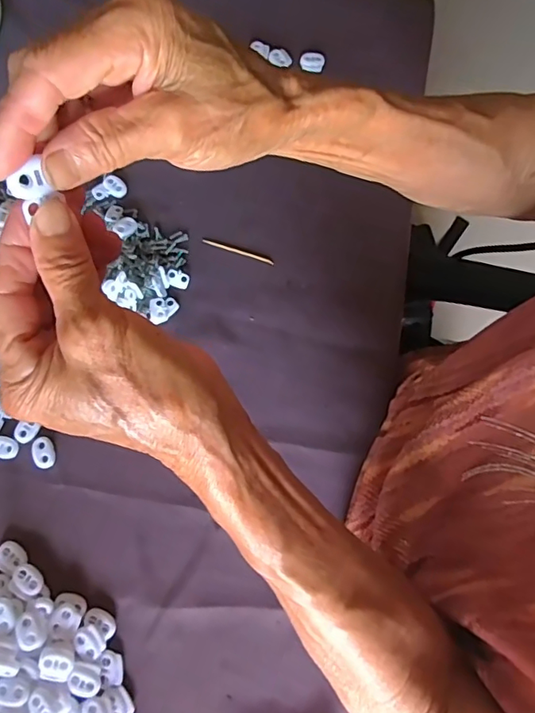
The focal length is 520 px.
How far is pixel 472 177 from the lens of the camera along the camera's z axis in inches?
11.98

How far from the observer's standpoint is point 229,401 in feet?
0.729

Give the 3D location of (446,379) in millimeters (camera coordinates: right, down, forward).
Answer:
(121, 14, 380)

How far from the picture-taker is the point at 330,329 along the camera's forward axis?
16.76 inches

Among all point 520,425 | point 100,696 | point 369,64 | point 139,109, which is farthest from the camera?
point 369,64

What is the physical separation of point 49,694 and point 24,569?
0.076 meters

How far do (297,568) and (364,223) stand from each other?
281mm

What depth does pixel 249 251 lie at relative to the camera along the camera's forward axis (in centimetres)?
43.0

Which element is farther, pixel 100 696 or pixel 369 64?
pixel 369 64

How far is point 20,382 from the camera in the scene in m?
0.184

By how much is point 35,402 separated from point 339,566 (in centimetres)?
15.8

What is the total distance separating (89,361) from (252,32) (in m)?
0.424

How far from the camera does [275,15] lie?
472 mm

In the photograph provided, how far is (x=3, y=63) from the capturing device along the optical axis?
0.435 m

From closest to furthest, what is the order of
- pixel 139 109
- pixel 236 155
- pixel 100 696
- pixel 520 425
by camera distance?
pixel 139 109, pixel 236 155, pixel 520 425, pixel 100 696

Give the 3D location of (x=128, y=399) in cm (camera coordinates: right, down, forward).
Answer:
(-5.2, 1.5, 18.6)

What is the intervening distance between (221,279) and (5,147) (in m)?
0.267

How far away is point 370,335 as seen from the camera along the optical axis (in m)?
0.426

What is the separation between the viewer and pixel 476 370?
1.184 ft

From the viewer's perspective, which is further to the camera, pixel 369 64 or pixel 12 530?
pixel 369 64

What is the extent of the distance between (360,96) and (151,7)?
107 millimetres

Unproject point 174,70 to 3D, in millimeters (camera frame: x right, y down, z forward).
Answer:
(-33, -101, 171)
